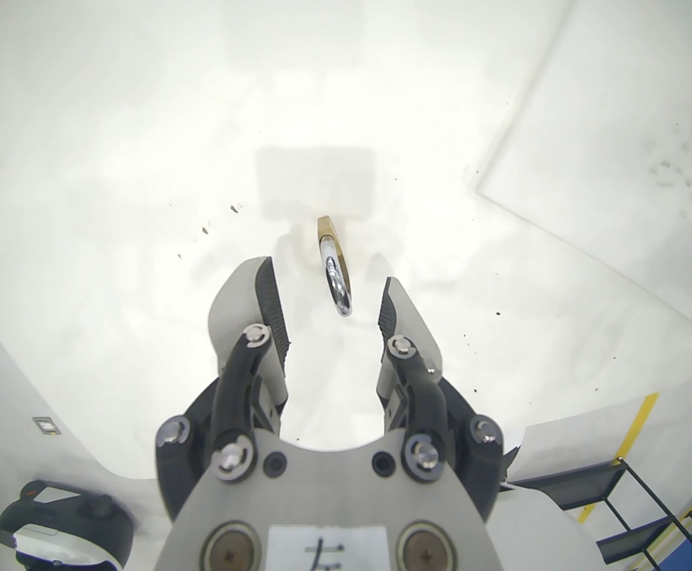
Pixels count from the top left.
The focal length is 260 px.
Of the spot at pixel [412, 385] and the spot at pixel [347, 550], the spot at pixel [412, 385] is lower.
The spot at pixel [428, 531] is 13.8 centimeters above the table.
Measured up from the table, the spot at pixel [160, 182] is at 0.0 centimeters.
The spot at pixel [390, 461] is 12.4 centimeters above the table.
